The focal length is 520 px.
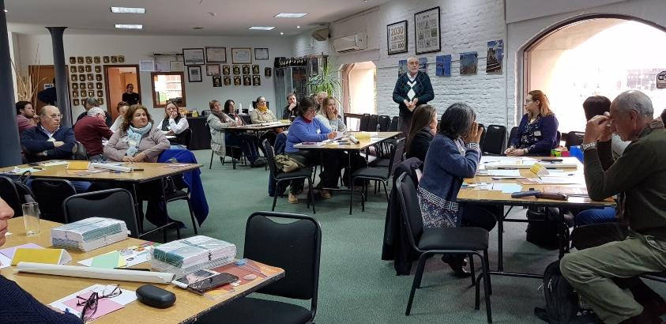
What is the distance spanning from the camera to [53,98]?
1241 centimetres

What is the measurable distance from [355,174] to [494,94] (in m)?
2.90

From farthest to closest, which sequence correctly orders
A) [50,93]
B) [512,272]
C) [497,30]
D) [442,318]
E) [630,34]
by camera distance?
1. [50,93]
2. [497,30]
3. [630,34]
4. [512,272]
5. [442,318]

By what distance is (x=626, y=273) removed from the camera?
96.7 inches

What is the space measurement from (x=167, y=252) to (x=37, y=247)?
84cm

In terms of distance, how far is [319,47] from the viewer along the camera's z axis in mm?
13422

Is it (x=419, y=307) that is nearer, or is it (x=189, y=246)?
(x=189, y=246)

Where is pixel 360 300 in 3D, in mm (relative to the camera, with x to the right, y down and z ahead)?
(184, 923, 3447)

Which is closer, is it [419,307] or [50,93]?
[419,307]

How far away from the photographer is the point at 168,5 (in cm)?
910

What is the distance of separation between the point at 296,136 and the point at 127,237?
3.89 m

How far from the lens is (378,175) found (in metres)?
5.59

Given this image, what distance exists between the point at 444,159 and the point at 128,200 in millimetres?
2080

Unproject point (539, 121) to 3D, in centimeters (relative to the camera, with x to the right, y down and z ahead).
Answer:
(210, -41, 525)

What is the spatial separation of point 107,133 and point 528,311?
17.1 feet

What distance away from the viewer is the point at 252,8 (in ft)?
32.6

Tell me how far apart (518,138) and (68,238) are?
14.9ft

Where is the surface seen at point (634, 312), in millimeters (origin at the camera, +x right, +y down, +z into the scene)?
(1433, 716, 2465)

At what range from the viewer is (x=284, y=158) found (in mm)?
5922

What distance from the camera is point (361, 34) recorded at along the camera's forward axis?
10930 millimetres

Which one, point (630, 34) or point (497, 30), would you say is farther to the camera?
point (497, 30)

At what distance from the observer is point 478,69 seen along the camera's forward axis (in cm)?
774

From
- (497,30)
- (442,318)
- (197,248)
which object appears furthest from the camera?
(497,30)
